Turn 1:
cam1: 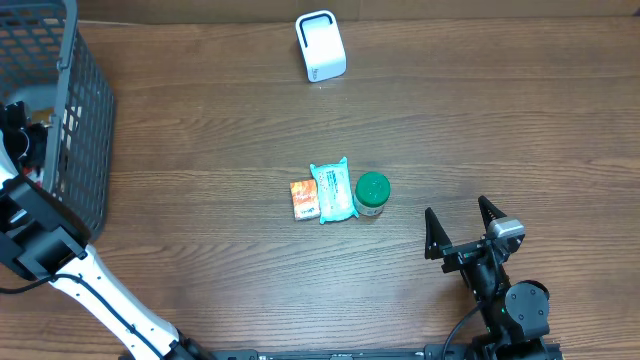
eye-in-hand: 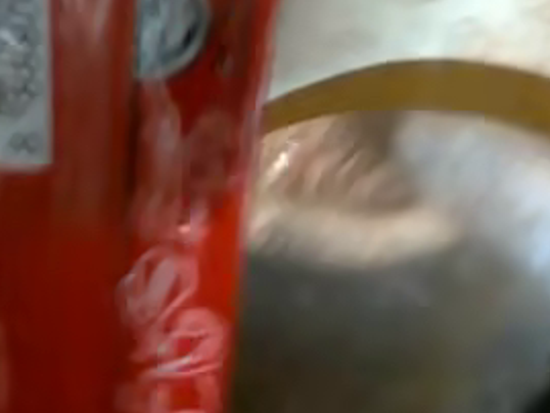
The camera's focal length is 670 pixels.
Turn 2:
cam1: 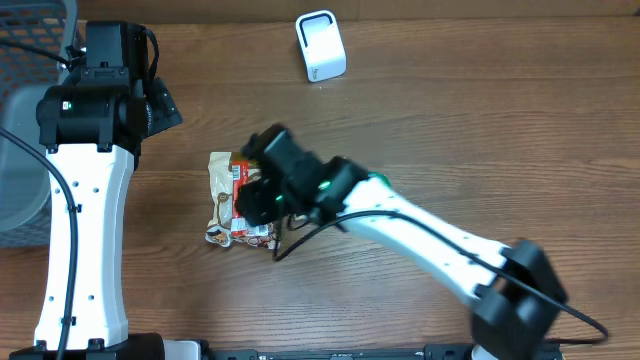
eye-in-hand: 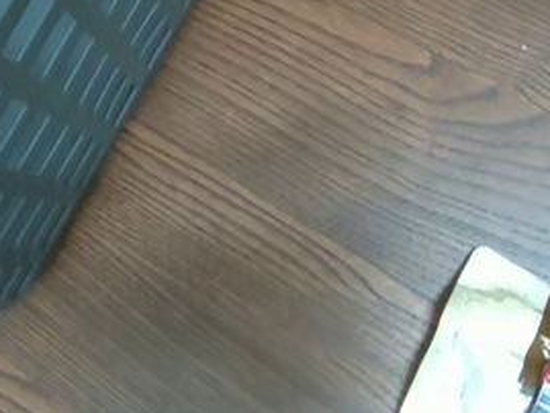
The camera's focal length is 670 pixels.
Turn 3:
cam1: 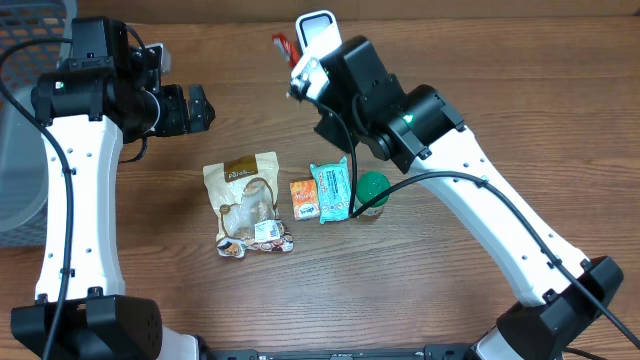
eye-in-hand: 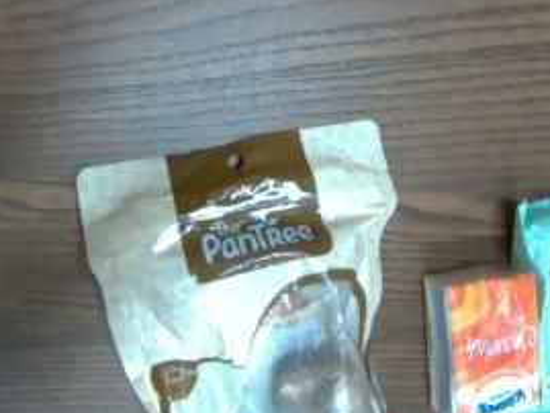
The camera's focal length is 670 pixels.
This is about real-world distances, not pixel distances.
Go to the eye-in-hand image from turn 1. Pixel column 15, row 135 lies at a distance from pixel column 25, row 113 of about 0.2 cm.
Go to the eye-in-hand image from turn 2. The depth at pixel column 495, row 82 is 38.3 cm.
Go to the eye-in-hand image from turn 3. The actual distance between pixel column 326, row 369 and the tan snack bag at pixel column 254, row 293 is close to 5.5 cm.
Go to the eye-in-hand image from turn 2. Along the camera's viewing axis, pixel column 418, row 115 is 38.5 cm out.
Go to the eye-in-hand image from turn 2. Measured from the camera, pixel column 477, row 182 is 37.9 cm away.
